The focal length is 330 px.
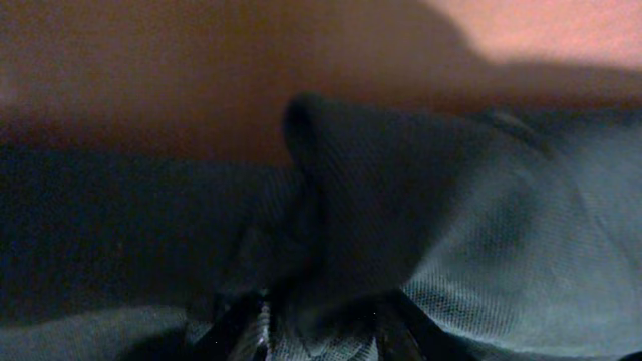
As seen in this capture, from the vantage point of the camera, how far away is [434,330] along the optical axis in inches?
2.48

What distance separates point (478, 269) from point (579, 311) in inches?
2.11

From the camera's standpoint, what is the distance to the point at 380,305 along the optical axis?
0.080m

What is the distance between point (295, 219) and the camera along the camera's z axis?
0.095m

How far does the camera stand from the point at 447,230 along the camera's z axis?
9.9 centimetres

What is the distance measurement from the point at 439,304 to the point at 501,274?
0.078 feet

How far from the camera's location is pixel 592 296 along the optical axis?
120 millimetres

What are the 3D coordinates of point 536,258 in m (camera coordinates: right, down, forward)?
(0.072, 0.026, 0.109)

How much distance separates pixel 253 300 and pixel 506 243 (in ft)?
0.266

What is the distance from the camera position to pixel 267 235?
9.5cm

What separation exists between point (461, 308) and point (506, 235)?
28mm

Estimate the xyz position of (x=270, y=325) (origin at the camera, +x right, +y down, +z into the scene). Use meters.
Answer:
(-0.015, 0.041, 0.092)

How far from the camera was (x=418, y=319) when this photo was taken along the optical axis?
0.221 ft

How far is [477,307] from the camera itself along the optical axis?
103mm

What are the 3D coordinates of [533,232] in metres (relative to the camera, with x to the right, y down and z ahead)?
(0.070, 0.017, 0.107)

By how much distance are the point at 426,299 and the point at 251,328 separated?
0.055 m

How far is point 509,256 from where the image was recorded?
10.6cm
